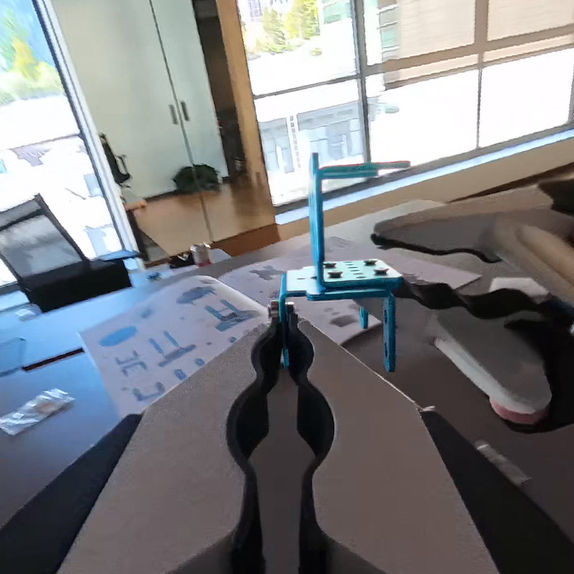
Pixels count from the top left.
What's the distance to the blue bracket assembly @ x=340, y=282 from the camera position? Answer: Roughly 14.8 centimetres.
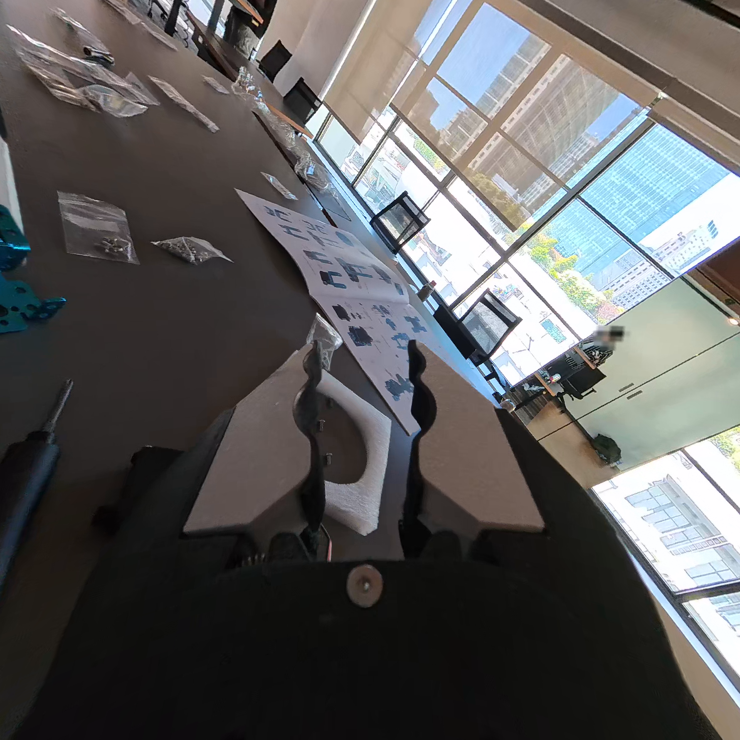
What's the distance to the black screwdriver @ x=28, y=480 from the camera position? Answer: Roughly 12.2 centimetres.
